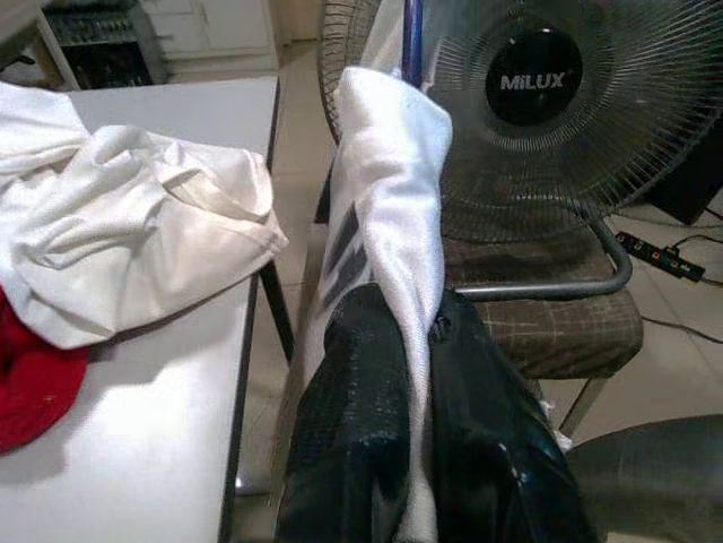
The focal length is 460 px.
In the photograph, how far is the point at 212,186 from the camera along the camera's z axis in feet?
1.064

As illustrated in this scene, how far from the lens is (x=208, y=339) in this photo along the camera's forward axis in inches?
11.48

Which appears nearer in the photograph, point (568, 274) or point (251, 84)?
point (251, 84)

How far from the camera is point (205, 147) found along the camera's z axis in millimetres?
380

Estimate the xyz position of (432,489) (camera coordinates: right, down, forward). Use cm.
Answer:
(1.0, 3.0, 6.4)

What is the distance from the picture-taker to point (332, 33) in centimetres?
51.7

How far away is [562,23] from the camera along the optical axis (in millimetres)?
472

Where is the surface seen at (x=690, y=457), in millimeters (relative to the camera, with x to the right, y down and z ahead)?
(272, 147, 373)

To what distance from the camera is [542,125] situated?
529 millimetres

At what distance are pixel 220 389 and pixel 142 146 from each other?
18.7cm

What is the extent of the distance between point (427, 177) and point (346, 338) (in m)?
0.046

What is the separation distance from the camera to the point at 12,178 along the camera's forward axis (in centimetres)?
28.3

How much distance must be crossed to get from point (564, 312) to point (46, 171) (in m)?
0.666

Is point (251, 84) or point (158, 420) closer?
point (158, 420)

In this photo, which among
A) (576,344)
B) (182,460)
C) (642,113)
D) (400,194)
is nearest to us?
(400,194)

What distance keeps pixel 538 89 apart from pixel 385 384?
530 millimetres

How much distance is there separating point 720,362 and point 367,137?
4.390ft

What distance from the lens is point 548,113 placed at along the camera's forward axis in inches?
20.45

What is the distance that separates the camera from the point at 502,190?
1.924ft

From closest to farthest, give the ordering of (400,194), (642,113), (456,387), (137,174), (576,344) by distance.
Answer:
(456,387), (400,194), (137,174), (642,113), (576,344)

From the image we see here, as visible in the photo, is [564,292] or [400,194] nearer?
[400,194]

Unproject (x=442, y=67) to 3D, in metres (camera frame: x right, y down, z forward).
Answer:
(0.090, -0.244, 0.513)

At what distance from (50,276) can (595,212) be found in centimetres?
63.8
